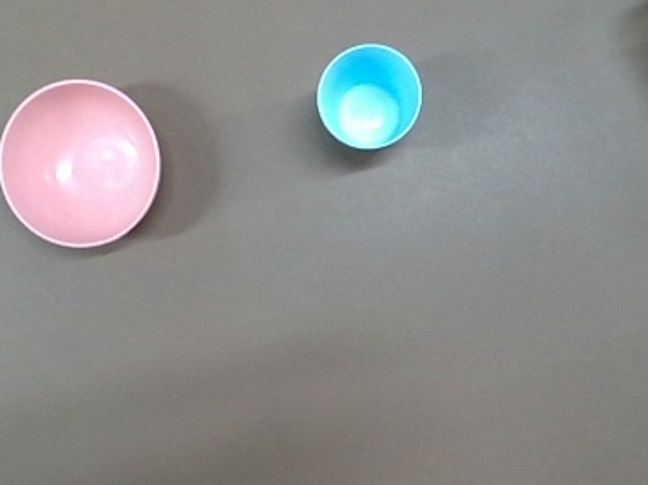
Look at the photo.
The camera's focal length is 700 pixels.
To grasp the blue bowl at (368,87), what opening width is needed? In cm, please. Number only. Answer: 8.1
